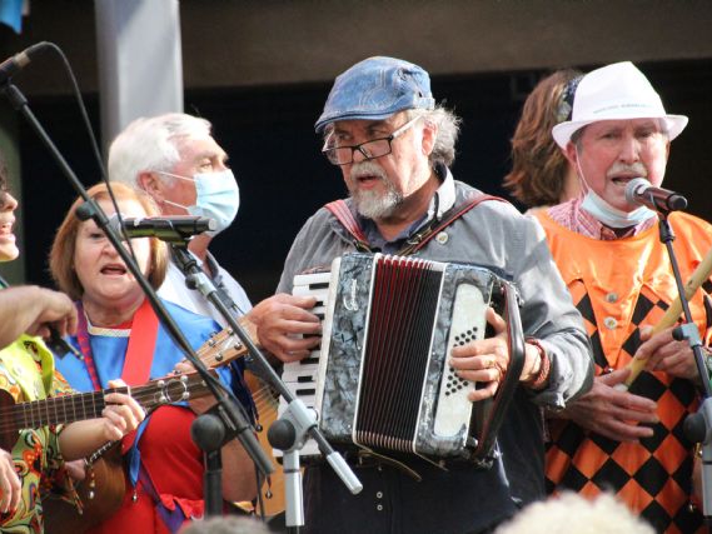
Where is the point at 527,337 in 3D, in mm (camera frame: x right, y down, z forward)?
(485, 198, 8288)

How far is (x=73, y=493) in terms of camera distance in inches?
343

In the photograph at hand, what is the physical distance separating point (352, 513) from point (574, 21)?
28.7 feet

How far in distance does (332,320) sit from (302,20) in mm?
8930

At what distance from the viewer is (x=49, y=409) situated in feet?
27.9

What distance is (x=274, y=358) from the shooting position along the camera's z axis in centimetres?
845

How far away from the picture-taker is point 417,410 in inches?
311

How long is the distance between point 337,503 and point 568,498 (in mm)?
3554

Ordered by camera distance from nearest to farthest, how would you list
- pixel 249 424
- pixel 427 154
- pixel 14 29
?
1. pixel 249 424
2. pixel 427 154
3. pixel 14 29

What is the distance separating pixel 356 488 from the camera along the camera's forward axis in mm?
7240

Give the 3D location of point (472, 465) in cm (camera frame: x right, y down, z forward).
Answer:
(32, 54, 793)

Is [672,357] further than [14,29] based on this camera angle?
No

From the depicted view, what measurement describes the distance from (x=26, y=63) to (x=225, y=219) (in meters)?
3.82

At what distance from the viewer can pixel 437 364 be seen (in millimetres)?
7910

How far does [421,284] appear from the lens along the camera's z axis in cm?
804

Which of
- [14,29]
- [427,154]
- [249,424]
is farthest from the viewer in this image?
[14,29]

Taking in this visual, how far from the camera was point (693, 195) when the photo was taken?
708 inches

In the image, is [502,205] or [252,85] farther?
[252,85]

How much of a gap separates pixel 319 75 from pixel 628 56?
179cm

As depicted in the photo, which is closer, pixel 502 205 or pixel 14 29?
pixel 502 205

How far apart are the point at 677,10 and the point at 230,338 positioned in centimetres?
853

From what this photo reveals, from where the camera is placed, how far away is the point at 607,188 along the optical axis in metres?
9.44

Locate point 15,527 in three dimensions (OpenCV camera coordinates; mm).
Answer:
(-970, 742, 8340)
